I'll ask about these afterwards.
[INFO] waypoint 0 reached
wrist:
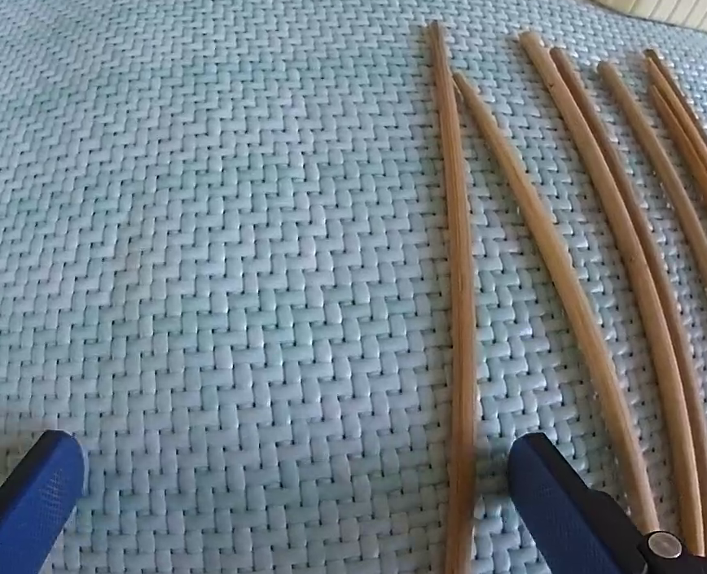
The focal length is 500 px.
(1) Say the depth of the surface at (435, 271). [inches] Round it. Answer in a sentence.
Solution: Relative to the camera, the surface at (435, 271) sits at a depth of 5 inches.
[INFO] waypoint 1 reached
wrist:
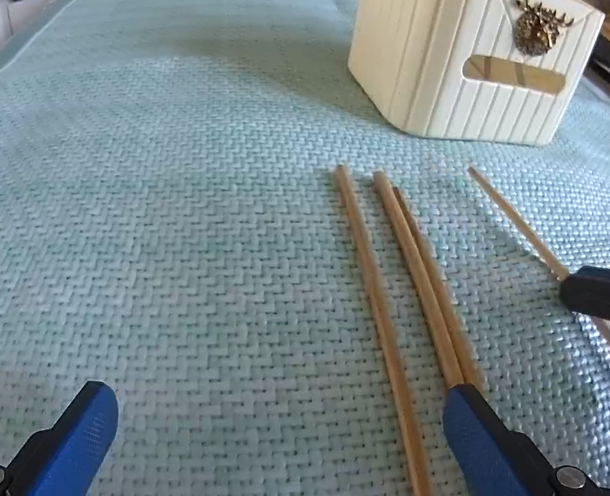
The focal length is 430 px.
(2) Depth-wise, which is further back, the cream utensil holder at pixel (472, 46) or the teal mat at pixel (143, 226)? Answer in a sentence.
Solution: Depth comparison of the cream utensil holder at pixel (472, 46) and the teal mat at pixel (143, 226): the farther is the cream utensil holder.
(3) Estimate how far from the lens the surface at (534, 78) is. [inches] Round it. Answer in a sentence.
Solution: By my estimate, the surface at (534, 78) is 10 inches from the camera.
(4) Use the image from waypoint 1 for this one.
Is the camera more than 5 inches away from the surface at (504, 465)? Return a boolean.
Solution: false
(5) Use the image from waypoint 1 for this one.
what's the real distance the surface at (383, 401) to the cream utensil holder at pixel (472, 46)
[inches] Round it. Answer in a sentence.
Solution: The estimated distance from the cream utensil holder at pixel (472, 46) to the surface at (383, 401) is 8 inches.
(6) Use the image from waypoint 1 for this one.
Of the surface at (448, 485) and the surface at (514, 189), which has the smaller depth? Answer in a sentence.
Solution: Of the surface at (448, 485) and the surface at (514, 189), the one in front from the camera's view is the surface at (448, 485).
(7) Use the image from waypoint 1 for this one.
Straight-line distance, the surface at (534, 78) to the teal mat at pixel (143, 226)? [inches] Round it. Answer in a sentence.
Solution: The distance from the surface at (534, 78) to the teal mat at pixel (143, 226) is 11 inches.
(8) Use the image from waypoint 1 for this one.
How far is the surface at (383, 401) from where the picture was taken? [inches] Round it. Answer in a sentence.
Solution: The camera sees the surface at (383, 401) at a depth of 6 inches.
